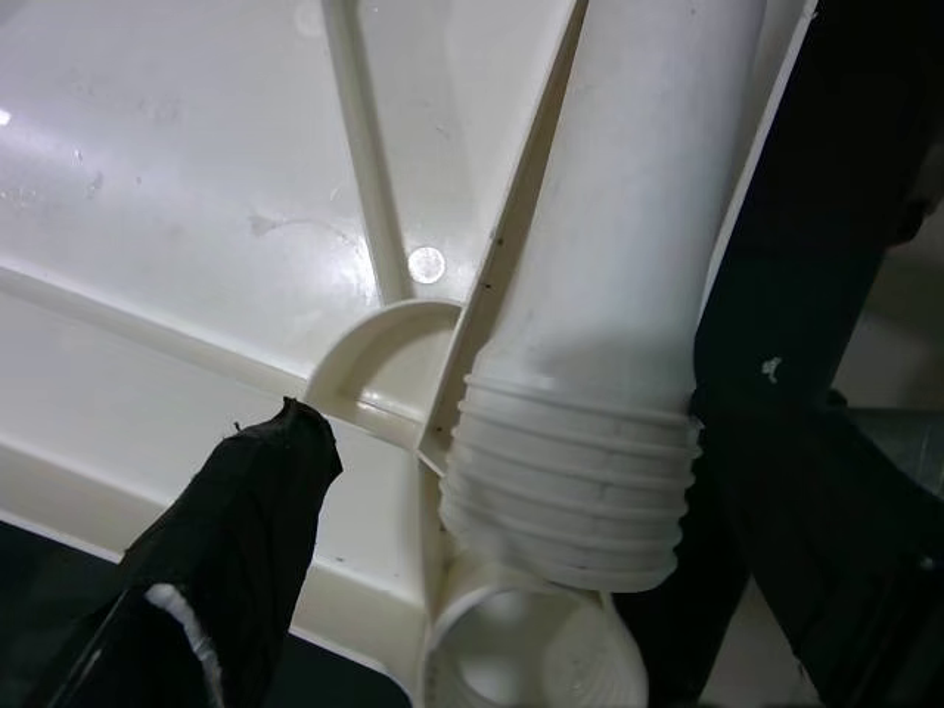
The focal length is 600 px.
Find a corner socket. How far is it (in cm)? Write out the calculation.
Pixel: (531, 657)
Endpoints: (431, 629), (624, 629)
Size in pixels = 624 - 431 = 193 px
Physical size ~ 5.1 cm
Depth = focal length * physical size / size in pixels = 600 * 5.1 / 193 = 15.9 cm
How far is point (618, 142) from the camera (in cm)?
11.5
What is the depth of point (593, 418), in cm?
10.7
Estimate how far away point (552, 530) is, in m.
0.109
